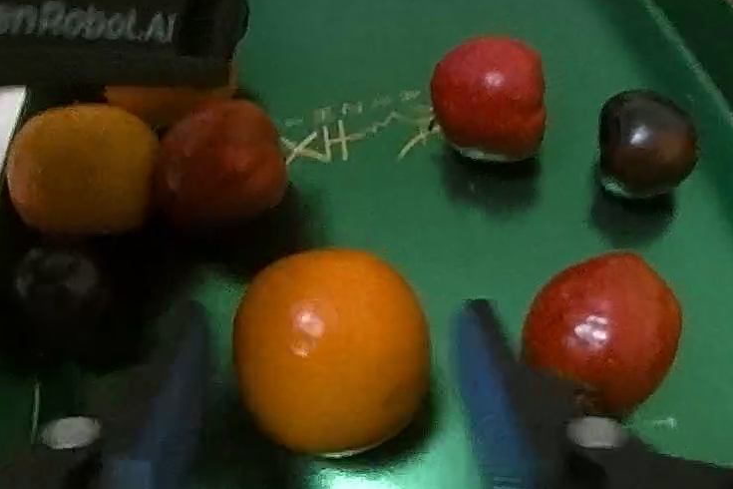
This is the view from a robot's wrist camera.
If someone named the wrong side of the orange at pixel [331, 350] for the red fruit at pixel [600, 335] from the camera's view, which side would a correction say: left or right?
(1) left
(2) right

(2)

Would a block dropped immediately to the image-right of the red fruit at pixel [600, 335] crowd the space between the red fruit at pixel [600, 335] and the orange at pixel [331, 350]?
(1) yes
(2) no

(2)

